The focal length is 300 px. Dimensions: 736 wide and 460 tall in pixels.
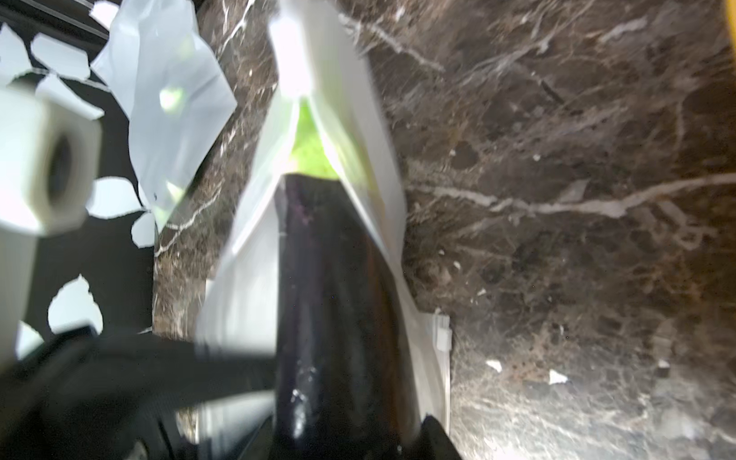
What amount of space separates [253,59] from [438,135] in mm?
274

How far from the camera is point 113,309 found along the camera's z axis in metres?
0.521

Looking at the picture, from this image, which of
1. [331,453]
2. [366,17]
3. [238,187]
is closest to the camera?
[331,453]

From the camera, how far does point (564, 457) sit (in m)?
0.142

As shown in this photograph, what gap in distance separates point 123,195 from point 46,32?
273mm

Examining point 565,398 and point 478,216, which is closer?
point 565,398

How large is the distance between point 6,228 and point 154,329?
1.858ft

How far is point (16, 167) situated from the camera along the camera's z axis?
5.8cm

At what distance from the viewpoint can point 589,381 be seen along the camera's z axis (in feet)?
0.460

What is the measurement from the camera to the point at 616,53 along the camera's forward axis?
0.149 metres

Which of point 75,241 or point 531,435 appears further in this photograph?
point 75,241

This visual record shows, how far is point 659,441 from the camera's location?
125mm

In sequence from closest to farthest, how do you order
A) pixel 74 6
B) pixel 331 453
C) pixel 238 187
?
1. pixel 331 453
2. pixel 238 187
3. pixel 74 6

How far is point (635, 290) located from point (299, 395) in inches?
5.76

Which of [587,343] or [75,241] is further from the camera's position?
[75,241]

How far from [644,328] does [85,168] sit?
0.674ft

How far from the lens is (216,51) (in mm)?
429

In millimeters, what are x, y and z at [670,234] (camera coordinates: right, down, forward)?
(121, 2, 131)

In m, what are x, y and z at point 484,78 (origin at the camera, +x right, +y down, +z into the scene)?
(0.066, -0.080, 0.185)

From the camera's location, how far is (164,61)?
0.405m

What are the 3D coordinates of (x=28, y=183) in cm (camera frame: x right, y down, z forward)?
(-7.1, -0.9, 6.0)

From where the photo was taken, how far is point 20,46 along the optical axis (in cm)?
48.4

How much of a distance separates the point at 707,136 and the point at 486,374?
131 millimetres
